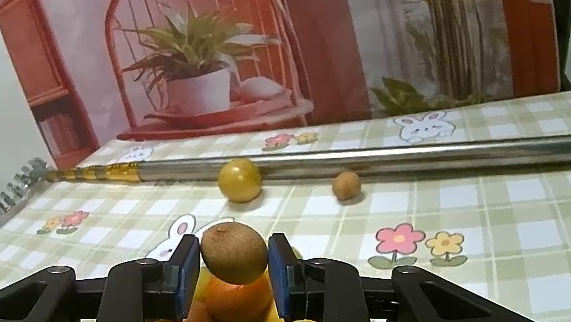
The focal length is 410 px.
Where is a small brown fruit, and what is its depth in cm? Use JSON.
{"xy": [232, 247], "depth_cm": 14.3}
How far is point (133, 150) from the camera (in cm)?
74.9
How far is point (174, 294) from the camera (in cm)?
9.7
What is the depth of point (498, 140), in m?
0.34
